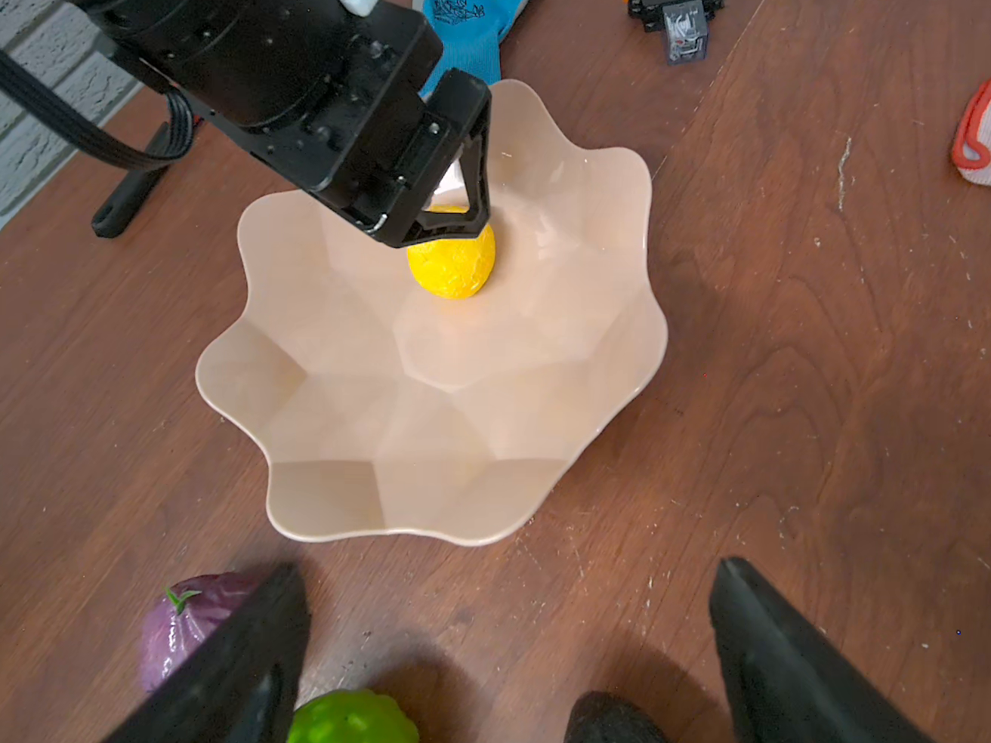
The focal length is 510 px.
does the tool need to go right to center on the fruit bowl at pixel (419, 408)

No.

how far ahead along the gripper direction is the fruit bowl at pixel (419, 408)
Measure in mm.

Projected onto the approach axis, the distance from the fingertips to the fruit bowl at pixel (419, 408) comes to 180mm.

